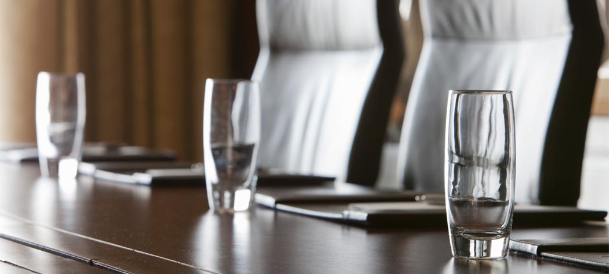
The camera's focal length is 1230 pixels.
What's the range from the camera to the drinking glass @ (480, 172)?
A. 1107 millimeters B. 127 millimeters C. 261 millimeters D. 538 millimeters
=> A
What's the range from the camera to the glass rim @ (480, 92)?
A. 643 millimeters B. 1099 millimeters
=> B
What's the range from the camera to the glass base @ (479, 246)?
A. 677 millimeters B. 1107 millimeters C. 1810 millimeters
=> B
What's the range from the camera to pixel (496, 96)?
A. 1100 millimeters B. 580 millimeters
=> A
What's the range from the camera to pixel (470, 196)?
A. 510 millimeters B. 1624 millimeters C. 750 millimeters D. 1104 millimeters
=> D
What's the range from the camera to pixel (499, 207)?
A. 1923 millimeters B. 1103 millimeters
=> B
